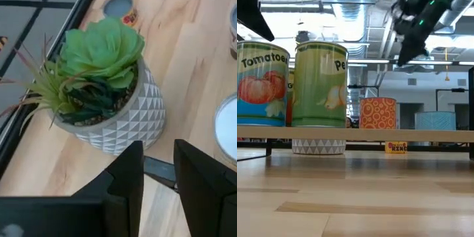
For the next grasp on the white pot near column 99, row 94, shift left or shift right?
left
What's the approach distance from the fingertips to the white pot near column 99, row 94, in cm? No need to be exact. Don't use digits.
twelve centimetres
